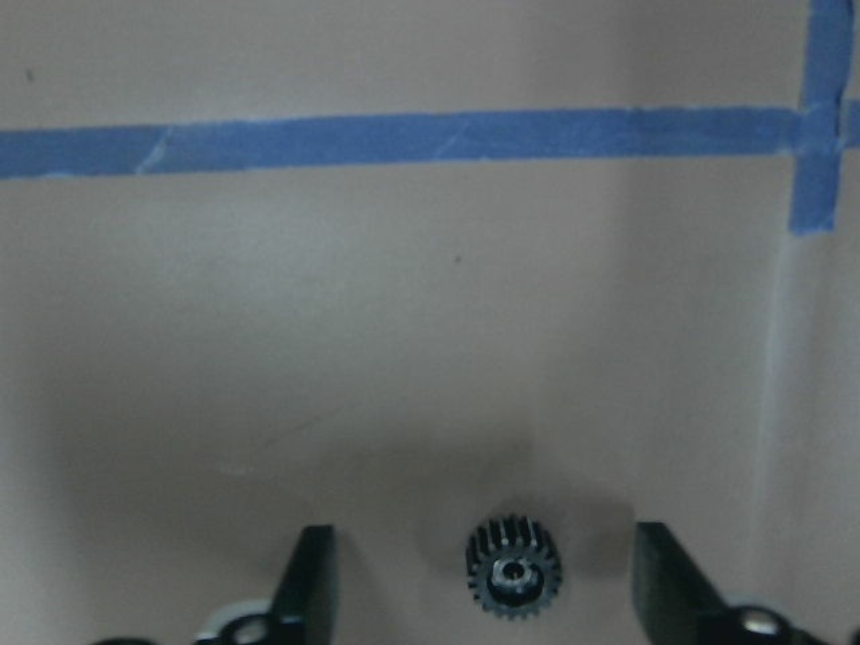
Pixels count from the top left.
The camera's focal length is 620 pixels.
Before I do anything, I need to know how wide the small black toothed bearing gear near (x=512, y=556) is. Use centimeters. 2.2 centimeters
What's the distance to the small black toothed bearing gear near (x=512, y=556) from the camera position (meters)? 0.145 meters
